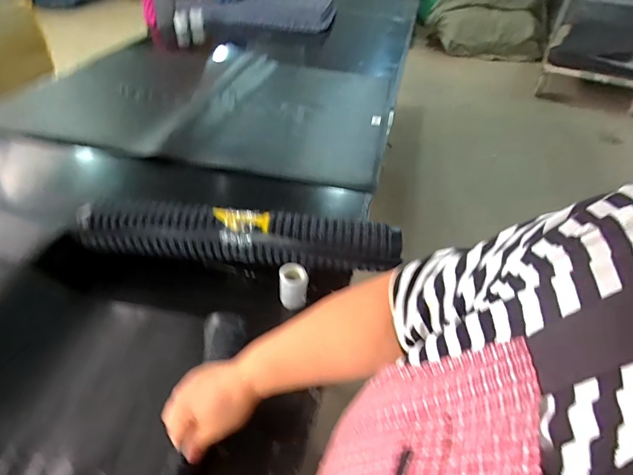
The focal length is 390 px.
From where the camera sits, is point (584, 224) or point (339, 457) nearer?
point (584, 224)

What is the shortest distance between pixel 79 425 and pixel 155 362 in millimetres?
117

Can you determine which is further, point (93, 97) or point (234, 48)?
point (234, 48)

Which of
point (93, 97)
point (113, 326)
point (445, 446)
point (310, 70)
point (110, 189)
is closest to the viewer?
point (445, 446)

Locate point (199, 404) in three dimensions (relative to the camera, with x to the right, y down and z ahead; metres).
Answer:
(-0.136, 0.194, 0.445)

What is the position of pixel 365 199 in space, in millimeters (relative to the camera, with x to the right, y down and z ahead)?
(116, -92, 924)

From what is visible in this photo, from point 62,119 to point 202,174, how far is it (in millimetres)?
837

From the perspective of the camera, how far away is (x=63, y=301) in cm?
62.3

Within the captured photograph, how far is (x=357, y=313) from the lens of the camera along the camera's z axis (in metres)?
0.43

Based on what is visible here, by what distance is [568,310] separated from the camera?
0.21m

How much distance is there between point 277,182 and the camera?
97.4 cm

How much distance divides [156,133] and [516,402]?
1.53m

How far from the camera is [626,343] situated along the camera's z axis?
0.18m

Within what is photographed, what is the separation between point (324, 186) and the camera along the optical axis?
0.93m

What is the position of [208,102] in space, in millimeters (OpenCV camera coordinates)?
(-377, -468, 1330)

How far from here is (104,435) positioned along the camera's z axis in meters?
0.48

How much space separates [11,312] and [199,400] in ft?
1.18

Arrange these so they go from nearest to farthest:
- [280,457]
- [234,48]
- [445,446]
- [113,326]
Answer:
[445,446]
[280,457]
[113,326]
[234,48]

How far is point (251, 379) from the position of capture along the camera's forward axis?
1.446ft

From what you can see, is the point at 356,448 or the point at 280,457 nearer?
the point at 356,448

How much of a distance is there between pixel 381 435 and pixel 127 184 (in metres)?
1.05

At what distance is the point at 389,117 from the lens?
4.002ft

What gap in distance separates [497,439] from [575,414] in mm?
38
